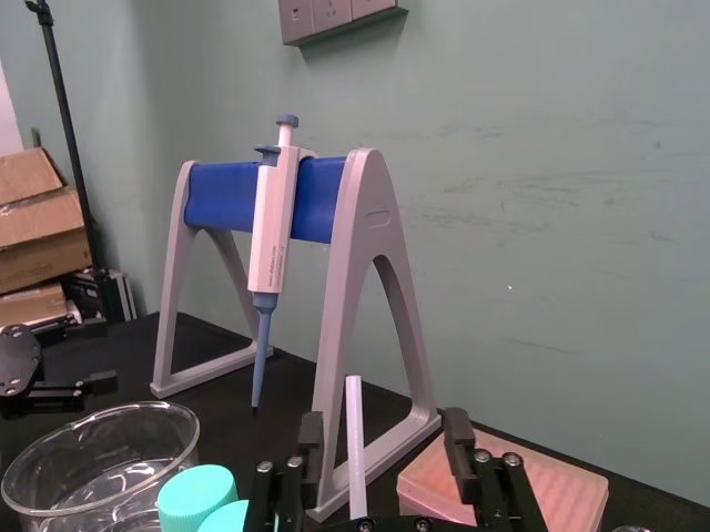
### The point at 416,37 or the point at 559,54: which one is nearer the camera?
the point at 559,54

### What distance is there between the point at 416,37 and the point at 631,272?
18.5 inches

### Give me the depth of the point at 631,272.
22.3 inches

### What is the distance between the camera and the point at 514,81?
23.8 inches

### Estimate the distance from the camera to the point at 672,314.
21.5 inches

### Please tell me the depth of the point at 598,181 as seen from the camera.
22.3 inches

### How far away from the viewer does the point at 653,368 sit?
22.6 inches

